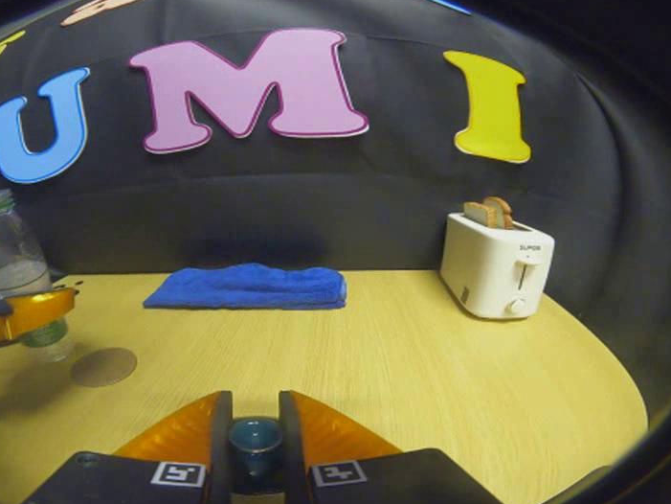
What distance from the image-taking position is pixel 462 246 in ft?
1.427

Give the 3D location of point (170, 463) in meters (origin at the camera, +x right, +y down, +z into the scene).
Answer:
(-0.042, 0.067, 0.050)

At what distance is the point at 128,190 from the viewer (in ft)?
1.382

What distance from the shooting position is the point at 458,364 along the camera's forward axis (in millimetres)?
318

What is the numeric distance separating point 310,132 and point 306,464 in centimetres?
44.9

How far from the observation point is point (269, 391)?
263mm

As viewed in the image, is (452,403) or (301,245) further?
(301,245)

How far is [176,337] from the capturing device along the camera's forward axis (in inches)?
13.45

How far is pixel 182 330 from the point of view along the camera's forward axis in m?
0.361

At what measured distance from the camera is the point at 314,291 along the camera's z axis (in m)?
0.460

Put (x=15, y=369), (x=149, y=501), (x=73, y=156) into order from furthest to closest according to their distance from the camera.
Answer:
(x=73, y=156)
(x=15, y=369)
(x=149, y=501)

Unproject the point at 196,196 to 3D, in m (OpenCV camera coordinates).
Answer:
(-0.230, -0.117, 0.453)

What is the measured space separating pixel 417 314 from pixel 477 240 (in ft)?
0.536

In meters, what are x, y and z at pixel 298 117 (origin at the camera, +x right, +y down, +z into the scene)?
(-0.038, -0.238, 0.395)

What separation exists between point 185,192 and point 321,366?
38.7cm

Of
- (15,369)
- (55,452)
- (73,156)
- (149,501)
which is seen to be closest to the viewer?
(149,501)

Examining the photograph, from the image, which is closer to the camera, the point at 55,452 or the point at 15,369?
the point at 55,452

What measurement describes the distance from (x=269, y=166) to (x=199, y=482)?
0.464 meters

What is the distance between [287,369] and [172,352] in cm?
15.6

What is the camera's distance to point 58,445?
109 millimetres

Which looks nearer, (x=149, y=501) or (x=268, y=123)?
(x=149, y=501)

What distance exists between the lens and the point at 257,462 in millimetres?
76

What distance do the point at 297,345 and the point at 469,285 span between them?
0.282m
